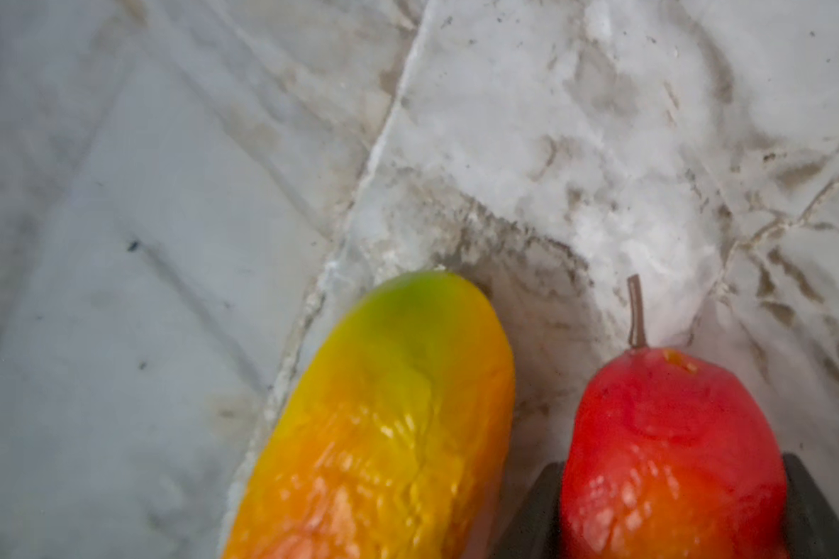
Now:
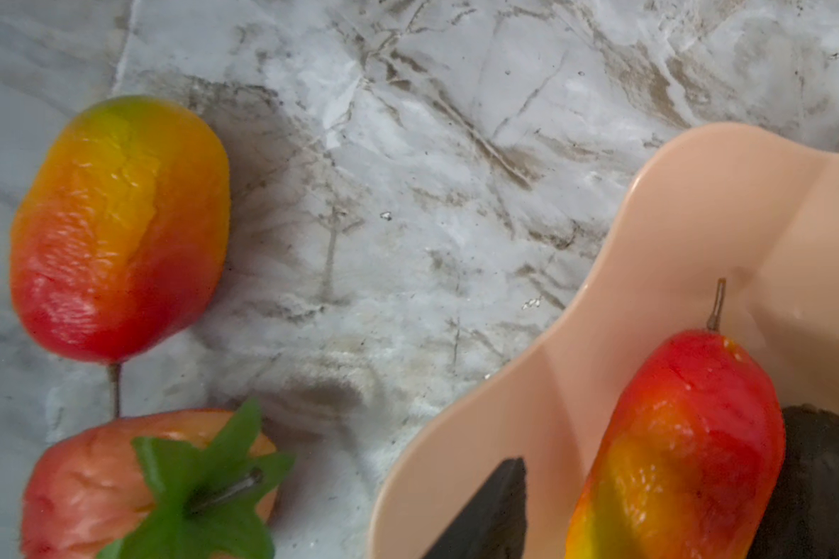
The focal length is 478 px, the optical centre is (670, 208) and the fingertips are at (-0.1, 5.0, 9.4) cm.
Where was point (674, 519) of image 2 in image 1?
out of view
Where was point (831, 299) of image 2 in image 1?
out of view
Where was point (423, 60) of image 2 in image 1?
[818, 280]
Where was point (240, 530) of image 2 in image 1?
out of view
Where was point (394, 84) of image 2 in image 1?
[768, 307]
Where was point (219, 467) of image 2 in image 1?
out of view
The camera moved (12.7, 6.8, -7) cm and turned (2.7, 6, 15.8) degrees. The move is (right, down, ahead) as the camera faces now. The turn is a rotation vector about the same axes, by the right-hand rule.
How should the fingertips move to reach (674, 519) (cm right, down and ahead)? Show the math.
In image 1: out of view, so can't triangulate
Depth ≈ 10.2 cm
Right of the camera ≈ 0.1 cm
Down from the camera ≈ 6.2 cm
From the fingertips = (right, down, depth) - fingertips = (0.1, 6.2, 10.2) - (-0.1, 5.0, 9.4) = (0.2, 1.2, 0.8) cm
Between the fingers? maybe
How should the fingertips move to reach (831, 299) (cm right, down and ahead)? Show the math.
In image 1: out of view, so can't triangulate
Depth ≈ 14.9 cm
Right of the camera = (x - centre x) × depth / focal length = (831 - 670) × 14.9 / 478 = 5.0 cm
Down from the camera = (y - centre y) × depth / focal length = (299 - 208) × 14.9 / 478 = 2.8 cm
From the fingertips = (right, down, depth) - fingertips = (5.0, 2.8, 14.9) - (-0.1, 5.0, 9.4) = (5.1, -2.2, 5.5) cm
Between the fingers? no
